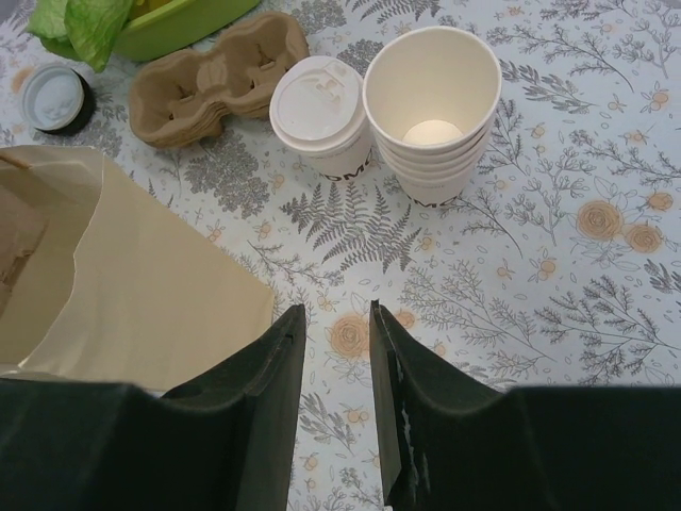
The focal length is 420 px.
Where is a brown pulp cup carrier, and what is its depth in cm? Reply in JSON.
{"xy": [181, 96], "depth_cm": 50.5}
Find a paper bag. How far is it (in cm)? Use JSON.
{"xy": [126, 297], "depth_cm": 23.7}
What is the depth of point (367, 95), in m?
0.280
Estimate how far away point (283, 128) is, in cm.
35.6
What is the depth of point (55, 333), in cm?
19.6
